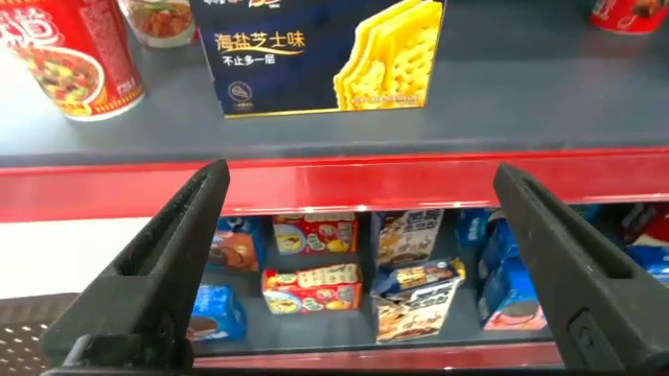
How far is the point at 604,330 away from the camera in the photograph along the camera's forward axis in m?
0.07

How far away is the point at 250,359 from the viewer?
0.52m

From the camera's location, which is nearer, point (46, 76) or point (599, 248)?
point (599, 248)

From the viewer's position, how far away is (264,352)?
0.53m

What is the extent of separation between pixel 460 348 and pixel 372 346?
0.462 ft

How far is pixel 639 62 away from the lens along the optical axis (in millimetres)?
324

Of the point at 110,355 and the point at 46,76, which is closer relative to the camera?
the point at 110,355

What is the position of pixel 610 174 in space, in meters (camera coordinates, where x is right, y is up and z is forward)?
(0.205, 0.013, 0.249)

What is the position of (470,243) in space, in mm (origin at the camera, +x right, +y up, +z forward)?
(261, -99, 646)

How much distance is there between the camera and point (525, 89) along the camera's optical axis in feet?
0.96

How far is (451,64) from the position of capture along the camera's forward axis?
0.32 m

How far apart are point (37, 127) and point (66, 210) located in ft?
0.24

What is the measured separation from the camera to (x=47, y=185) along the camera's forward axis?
23.7cm

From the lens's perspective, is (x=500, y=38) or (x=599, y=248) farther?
(x=500, y=38)

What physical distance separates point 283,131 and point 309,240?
0.38m

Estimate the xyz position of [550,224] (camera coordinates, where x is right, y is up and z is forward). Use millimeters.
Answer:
(59, -9, 92)

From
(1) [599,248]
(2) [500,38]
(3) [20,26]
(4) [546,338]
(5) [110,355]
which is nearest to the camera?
(5) [110,355]

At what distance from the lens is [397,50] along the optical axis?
24.0cm

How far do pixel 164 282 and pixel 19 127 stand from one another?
278 mm

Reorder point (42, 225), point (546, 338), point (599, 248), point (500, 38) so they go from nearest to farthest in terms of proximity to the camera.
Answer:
point (599, 248) → point (42, 225) → point (500, 38) → point (546, 338)

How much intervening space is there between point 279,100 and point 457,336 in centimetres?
48.1

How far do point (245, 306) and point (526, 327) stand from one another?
458mm

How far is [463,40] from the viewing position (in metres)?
0.36
